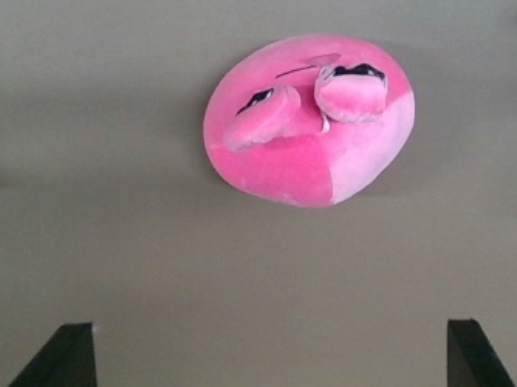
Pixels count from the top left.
Figure out whether the pink toy @ (310, 118) lies left or right of the hand. -> right
Looking at the wrist camera feed, what's the up/down separation between the pink toy @ (310, 118) and the gripper's pointing line (centimeters)? -> up 2.3
I want to know how far the pink toy @ (310, 118) is from the camera. Give it in centimeters. -> 44.9
